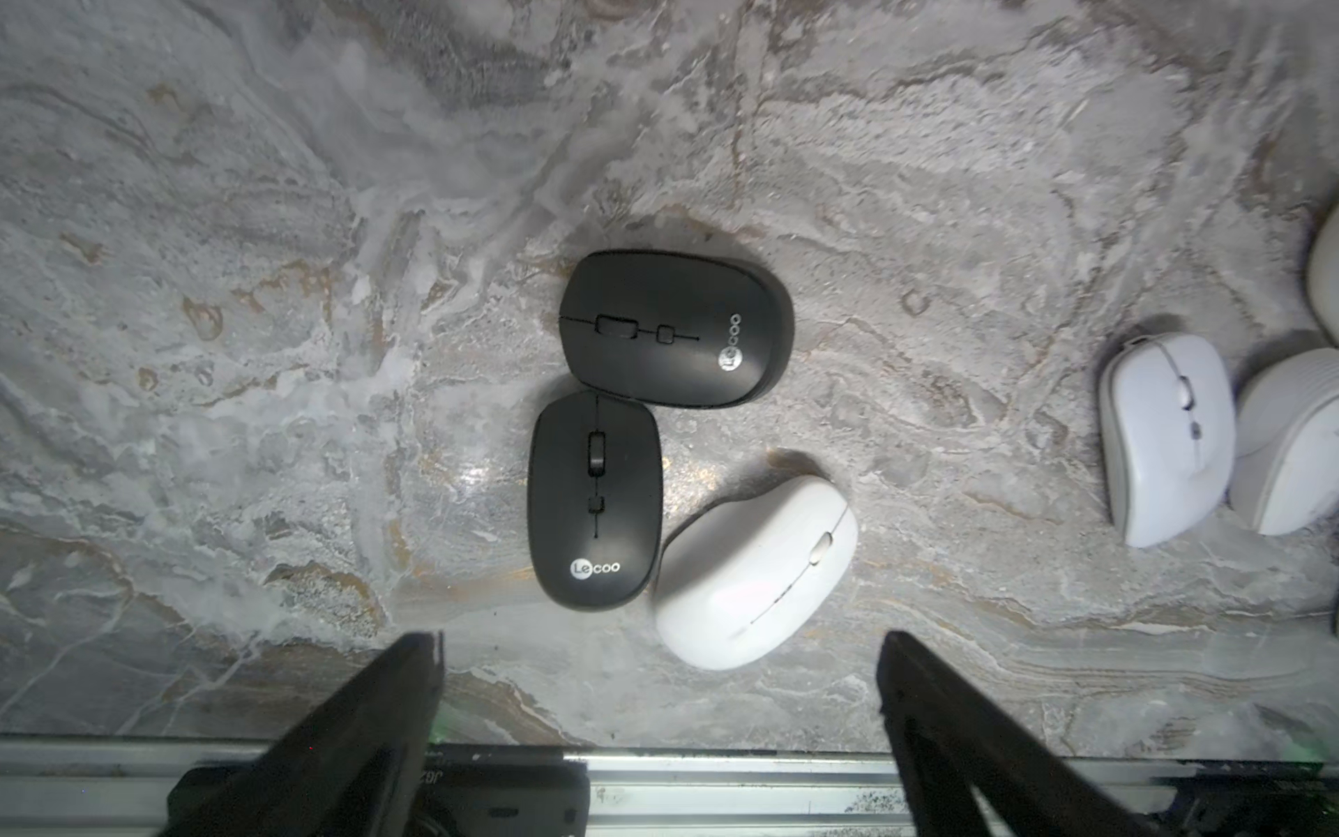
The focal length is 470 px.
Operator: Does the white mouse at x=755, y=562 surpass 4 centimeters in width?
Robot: yes
